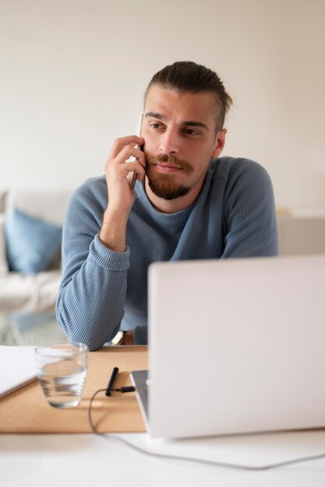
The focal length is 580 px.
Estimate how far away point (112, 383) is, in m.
1.03
